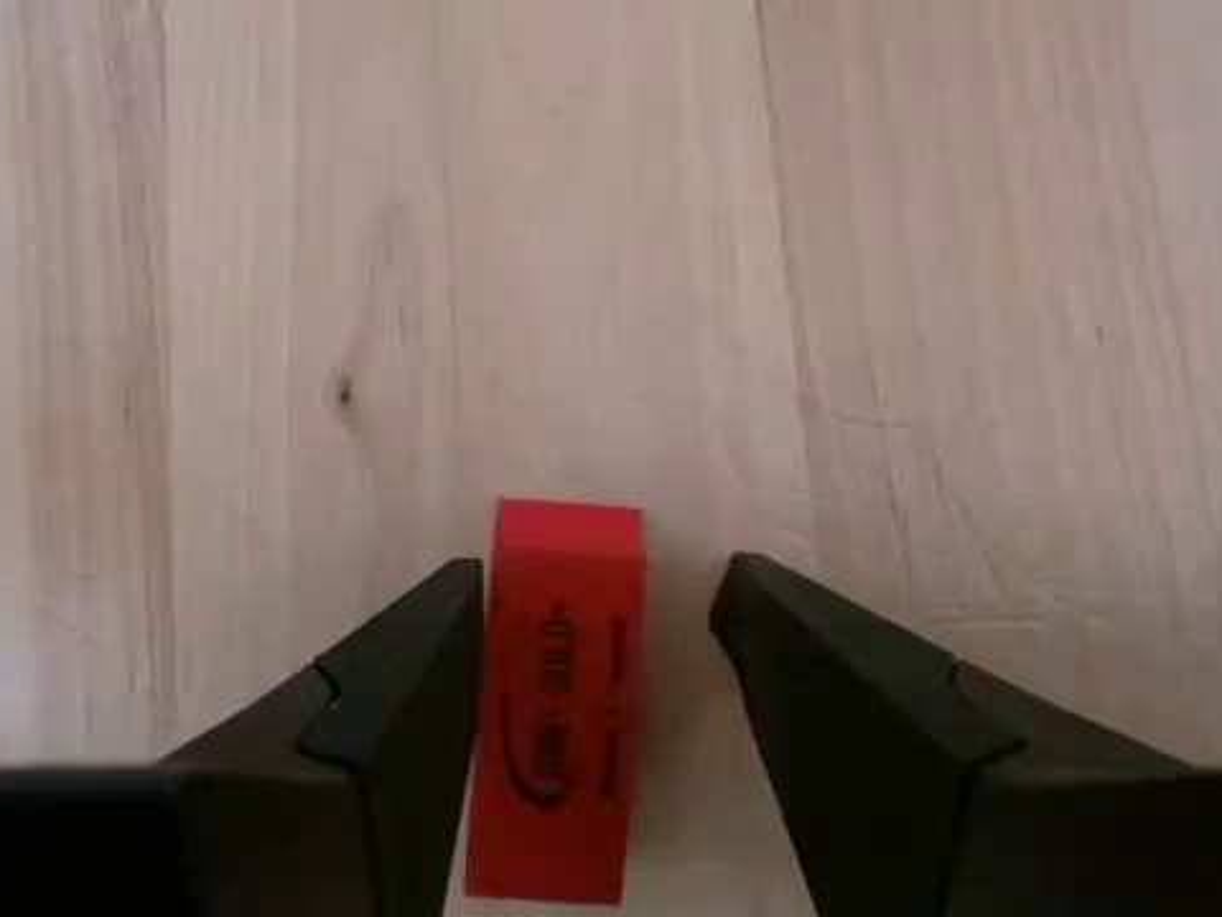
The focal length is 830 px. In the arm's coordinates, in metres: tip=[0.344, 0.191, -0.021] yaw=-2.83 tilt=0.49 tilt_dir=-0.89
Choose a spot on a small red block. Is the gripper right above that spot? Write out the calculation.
Small red block: at (563, 689)
Where the gripper would land: (621, 593)
Gap right in the image ≈ -0.004 m
Gap up in the image ≈ -0.008 m
Image right, in the arm's axes = (cos(yaw), sin(yaw)) = (cos(-2.83), sin(-2.83)) = (-0.952, -0.307)
Image up, in the arm's axes = (-sin(yaw), cos(yaw)) = (0.307, -0.952)
Move = gap right × image right + gap up × image up = -0.004 × (-0.952, -0.307) + (-0.008) × (0.307, -0.952) = (0.001, 0.009) m
Goal = tip + move = (0.344, 0.191) + (0.001, 0.009) = (0.345, 0.200) m
Distance to move = √(0.001² + 0.009²) = 0.009 m
Lined up (within 0.02 m)? 0.009 < 0.02, so yes
